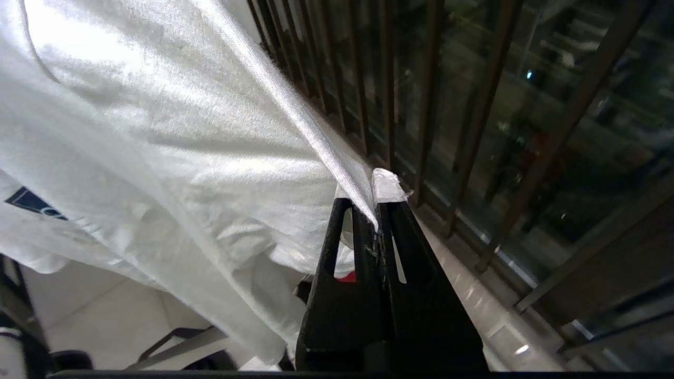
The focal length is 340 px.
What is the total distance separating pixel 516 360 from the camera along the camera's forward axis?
2.718 feet

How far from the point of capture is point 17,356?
1.464 ft

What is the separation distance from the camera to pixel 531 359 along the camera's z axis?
2.675 feet

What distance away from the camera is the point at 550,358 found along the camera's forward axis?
0.806m

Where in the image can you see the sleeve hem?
(364, 185)
